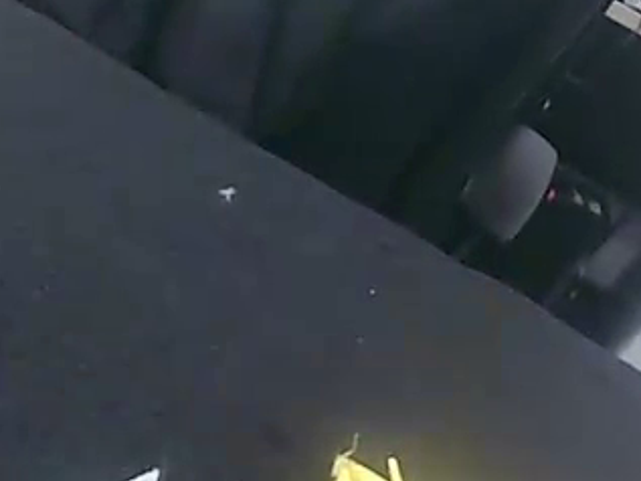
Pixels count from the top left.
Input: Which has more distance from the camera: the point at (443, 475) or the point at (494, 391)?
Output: It would be the point at (494, 391).
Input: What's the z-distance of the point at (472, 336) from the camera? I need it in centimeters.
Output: Close to 39.2 cm.
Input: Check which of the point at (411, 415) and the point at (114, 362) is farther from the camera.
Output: The point at (411, 415), it's more distant.
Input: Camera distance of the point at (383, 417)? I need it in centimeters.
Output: 32.4 cm or so.
